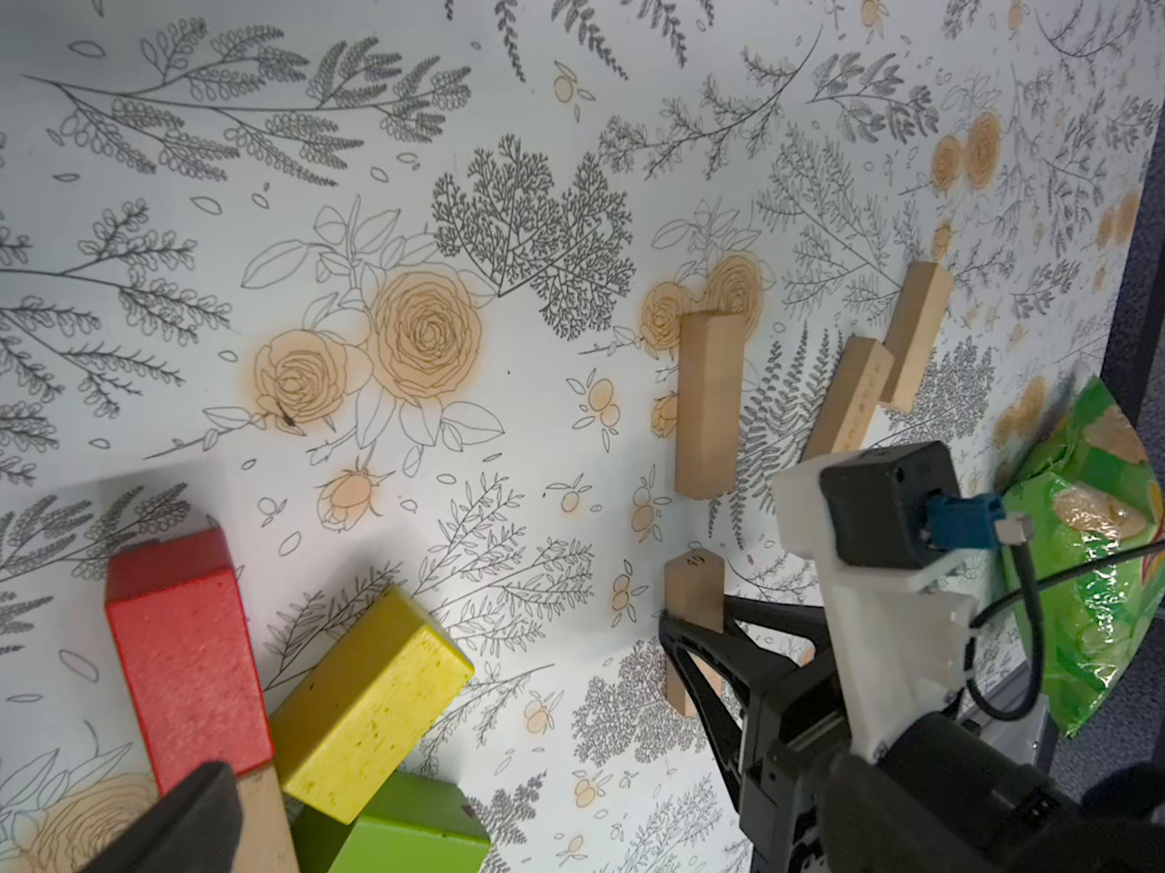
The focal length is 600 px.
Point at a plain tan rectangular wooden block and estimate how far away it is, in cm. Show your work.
Position in the image: (711, 332)
Opposite edges: (705, 498), (713, 312)
Size in the image = √((713 − 705)² + (498 − 312)²) = 186 px
Actual size ≈ 7.5 cm
Distance = focal length × actual size ÷ size in the image = 600 × 7.5 ÷ 186 = 24.2 cm
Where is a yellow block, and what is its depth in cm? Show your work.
Position in the image: (366, 704)
Opposite edges: (314, 668), (412, 748)
Size in the image = √((412 − 314)² + (748 − 668)²) = 127 px
Actual size ≈ 4.0 cm
Distance = focal length × actual size ÷ size in the image = 600 × 4.0 ÷ 127 = 18.9 cm
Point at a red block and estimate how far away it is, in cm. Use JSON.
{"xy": [176, 615], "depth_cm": 14.8}
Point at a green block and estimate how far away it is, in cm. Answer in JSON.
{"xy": [402, 860], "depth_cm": 20.2}
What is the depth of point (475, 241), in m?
0.20
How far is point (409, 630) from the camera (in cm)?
18.7
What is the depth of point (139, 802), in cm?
18.1
